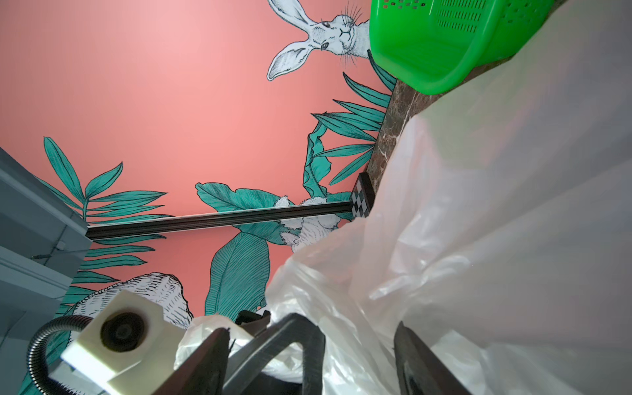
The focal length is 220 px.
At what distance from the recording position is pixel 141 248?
2.500ft

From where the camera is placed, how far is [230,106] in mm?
536

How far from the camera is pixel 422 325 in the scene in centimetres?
11.1

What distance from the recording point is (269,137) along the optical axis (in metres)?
0.614

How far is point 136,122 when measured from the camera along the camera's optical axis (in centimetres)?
53.9

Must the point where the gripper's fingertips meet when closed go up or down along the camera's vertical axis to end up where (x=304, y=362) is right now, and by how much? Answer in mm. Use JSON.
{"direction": "down", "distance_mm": 20}

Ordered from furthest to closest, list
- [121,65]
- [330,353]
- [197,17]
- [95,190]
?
[95,190], [121,65], [197,17], [330,353]

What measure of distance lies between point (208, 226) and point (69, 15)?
1.908 ft

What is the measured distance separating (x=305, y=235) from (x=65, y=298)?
2.426ft

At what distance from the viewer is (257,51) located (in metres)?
0.456

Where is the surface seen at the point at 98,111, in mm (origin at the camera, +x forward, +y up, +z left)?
(507, 197, 491)

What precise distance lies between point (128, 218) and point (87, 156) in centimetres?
26.6

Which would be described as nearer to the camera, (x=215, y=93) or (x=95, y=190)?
(x=215, y=93)

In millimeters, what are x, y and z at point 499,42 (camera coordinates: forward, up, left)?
(208, 141, -176)

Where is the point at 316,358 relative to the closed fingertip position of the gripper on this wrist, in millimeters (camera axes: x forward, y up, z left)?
(9, -18, -1)

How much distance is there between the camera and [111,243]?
2.517 ft

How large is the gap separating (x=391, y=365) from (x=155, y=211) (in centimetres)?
90.1

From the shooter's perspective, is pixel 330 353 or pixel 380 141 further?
pixel 380 141

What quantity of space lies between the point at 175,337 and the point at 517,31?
36.7 centimetres

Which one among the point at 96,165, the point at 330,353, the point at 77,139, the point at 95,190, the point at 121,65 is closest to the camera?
the point at 330,353

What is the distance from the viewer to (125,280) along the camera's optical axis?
0.693 m

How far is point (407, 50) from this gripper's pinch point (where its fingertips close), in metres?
0.404

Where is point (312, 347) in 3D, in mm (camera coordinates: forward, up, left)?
(103, -63, 0)

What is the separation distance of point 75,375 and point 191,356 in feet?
0.301

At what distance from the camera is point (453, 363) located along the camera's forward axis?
103mm

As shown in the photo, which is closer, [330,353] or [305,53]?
[330,353]

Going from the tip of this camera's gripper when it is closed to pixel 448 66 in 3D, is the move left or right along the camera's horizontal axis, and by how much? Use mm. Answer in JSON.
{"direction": "right", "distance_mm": 171}
